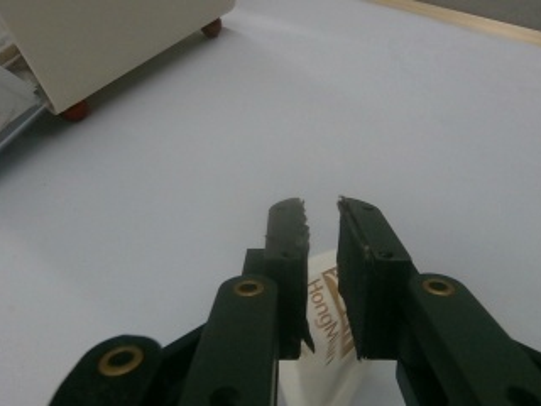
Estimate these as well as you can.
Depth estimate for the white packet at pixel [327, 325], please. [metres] 0.104 metres.
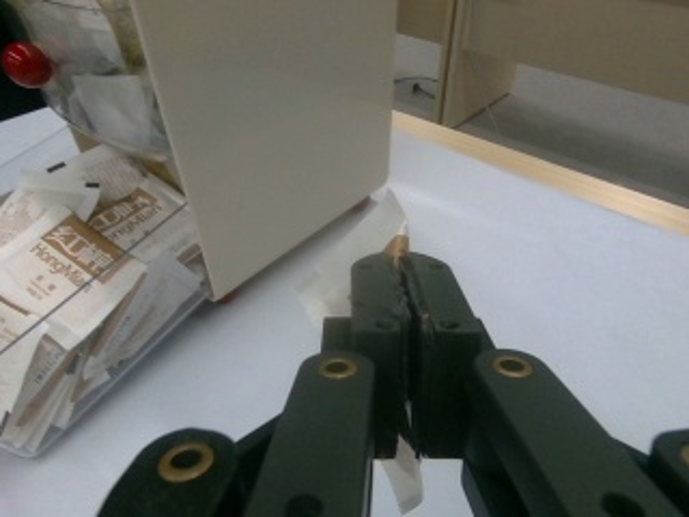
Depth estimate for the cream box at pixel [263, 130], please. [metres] 0.225 metres.
